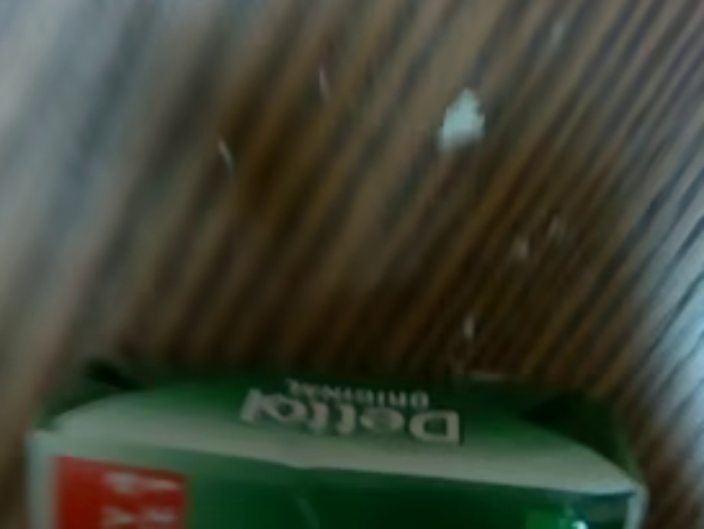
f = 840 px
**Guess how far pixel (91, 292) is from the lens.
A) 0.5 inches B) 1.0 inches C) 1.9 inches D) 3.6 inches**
D

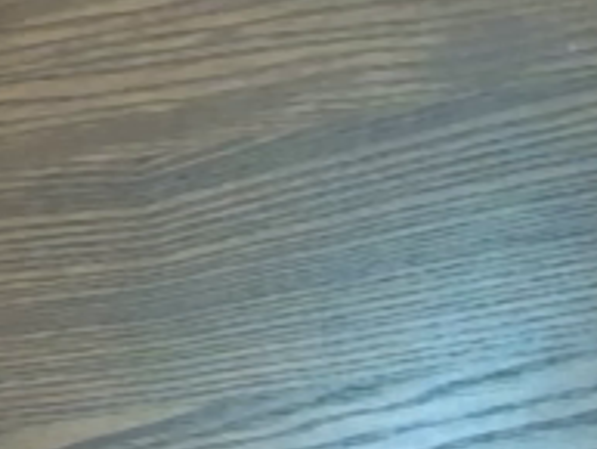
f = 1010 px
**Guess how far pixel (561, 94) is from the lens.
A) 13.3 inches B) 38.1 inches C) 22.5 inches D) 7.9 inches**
A

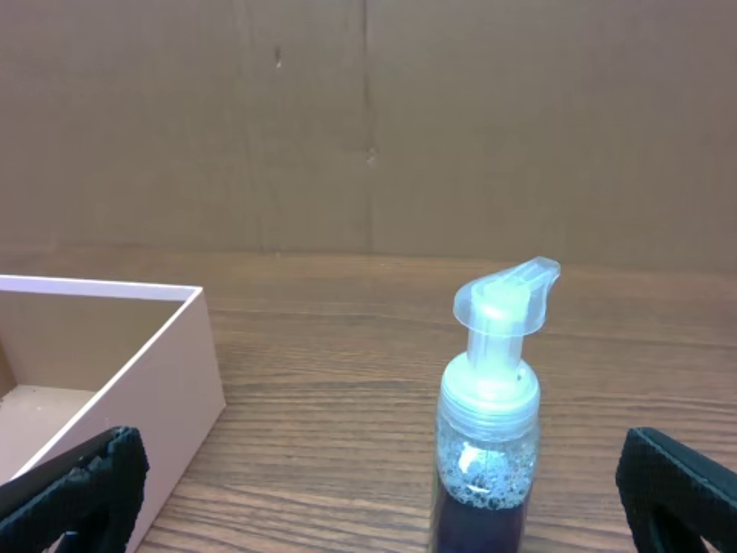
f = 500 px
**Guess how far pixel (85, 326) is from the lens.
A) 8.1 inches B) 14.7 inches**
B

